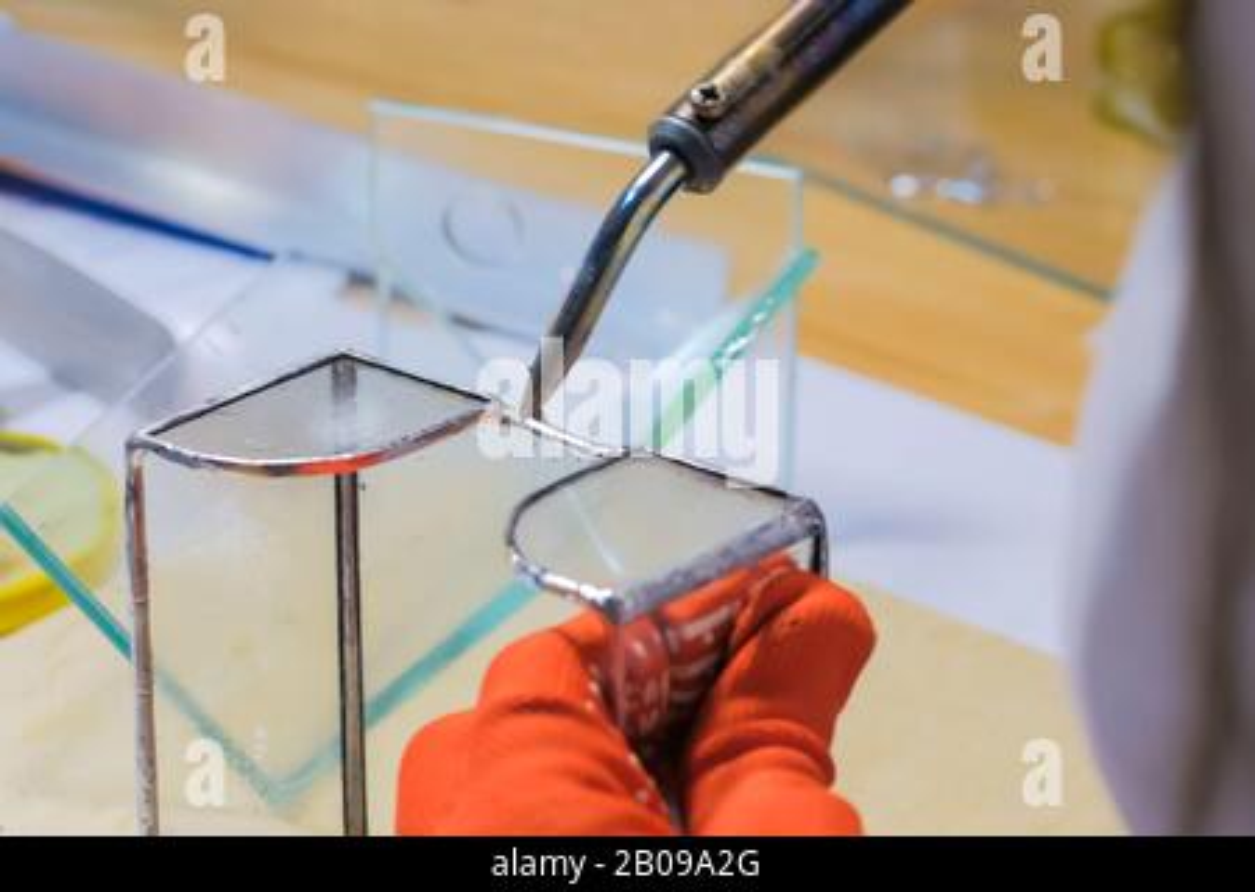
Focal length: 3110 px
Q1. As seen in the photo, which lies farther from the camera: the metal rod of soldering iron at pixel x=601, y=274 or the orange rubber glove?
1. the orange rubber glove 2. the metal rod of soldering iron
A1. 2.

